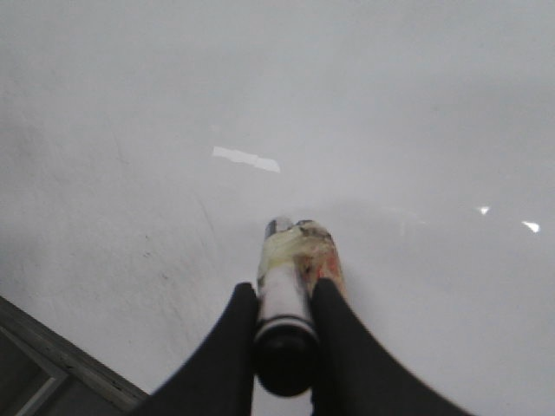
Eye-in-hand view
Depth check: which is nearer the camera, the point at (486, 174) or the point at (283, 307)? Format: JSON
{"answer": "point at (283, 307)"}
How far does the point at (426, 292) sit from the point at (493, 170) in centimeters? Round it. Format: JSON
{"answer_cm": 6}
What distance is the point at (426, 292) from the camera at in centimeters? Round it. Format: JSON
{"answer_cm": 19}
what is distance between the point at (381, 75) and the point at (486, 174)
Measure in centimeters. Round it. Format: JSON
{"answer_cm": 6}
Find the depth of the point at (188, 282). Measure in centimeters. Round it. Format: JSON
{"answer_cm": 26}
